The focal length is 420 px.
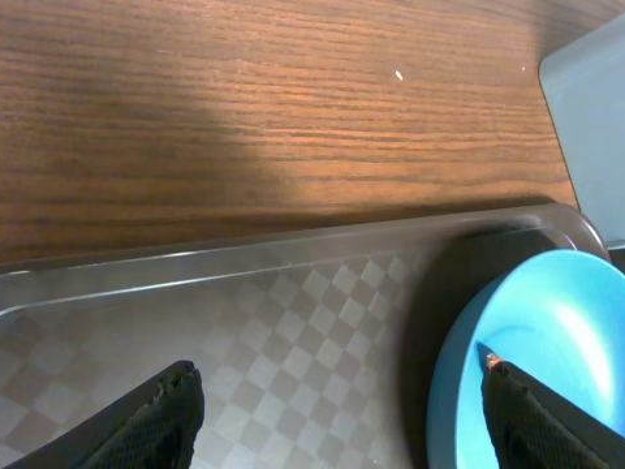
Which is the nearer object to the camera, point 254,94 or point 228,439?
point 228,439

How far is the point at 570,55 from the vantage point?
0.32 meters

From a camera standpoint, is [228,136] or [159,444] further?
[228,136]

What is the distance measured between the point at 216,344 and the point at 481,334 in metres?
0.16

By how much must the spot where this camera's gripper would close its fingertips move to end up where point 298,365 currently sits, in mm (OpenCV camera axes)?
(-12, 30, 112)

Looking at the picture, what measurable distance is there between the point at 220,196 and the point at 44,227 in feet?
0.24

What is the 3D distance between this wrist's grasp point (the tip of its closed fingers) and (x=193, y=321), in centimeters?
11.4

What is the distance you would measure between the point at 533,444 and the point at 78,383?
0.539ft

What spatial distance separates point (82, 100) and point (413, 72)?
0.20 meters

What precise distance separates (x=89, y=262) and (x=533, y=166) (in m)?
0.30

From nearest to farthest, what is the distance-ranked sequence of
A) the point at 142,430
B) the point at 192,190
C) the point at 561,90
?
1. the point at 142,430
2. the point at 192,190
3. the point at 561,90

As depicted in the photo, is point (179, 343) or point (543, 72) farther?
point (543, 72)

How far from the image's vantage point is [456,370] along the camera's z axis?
0.20 metres

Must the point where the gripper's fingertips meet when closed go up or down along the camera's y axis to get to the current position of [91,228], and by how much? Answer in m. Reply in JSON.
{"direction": "up", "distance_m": 0.036}

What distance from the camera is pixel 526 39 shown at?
355 mm

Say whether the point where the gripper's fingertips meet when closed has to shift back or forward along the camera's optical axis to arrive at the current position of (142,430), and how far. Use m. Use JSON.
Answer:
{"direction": "back", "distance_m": 0.018}

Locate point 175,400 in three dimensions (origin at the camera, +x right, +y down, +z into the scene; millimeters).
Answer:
(-29, 35, 90)

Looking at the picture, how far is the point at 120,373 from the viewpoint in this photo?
0.18m

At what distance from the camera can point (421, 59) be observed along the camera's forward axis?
29.4 centimetres

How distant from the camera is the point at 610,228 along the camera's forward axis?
30.9 cm

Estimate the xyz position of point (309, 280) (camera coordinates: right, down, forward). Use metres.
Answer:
(-0.001, 0.024, 0.220)

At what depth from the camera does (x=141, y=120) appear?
206 mm

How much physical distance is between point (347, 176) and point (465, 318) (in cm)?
10.3

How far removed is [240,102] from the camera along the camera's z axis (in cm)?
22.9

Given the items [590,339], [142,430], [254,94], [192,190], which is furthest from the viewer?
[590,339]

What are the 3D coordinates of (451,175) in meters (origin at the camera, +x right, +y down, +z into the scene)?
(0.094, -0.040, 0.281)

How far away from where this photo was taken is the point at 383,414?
219mm
